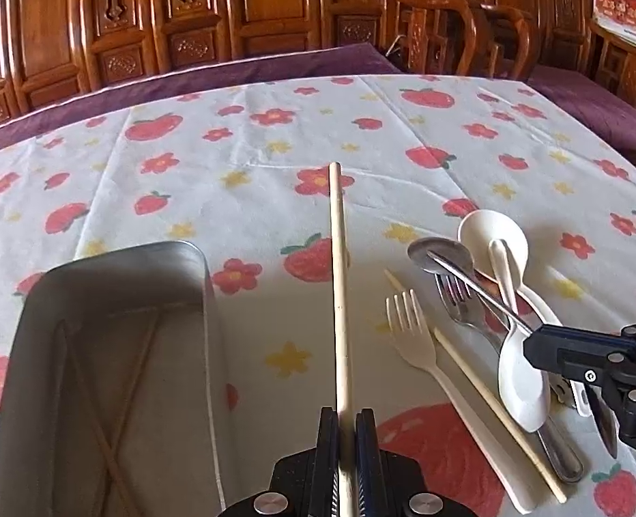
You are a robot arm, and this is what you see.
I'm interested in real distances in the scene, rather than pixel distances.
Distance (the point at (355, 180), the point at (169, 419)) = 27.1 cm.
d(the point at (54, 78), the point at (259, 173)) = 110.8 cm.
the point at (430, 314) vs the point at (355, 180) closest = The point at (430, 314).
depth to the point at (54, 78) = 103.8 cm.
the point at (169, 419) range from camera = 21.7 cm.
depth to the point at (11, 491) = 14.3 cm.
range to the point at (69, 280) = 24.2 cm.
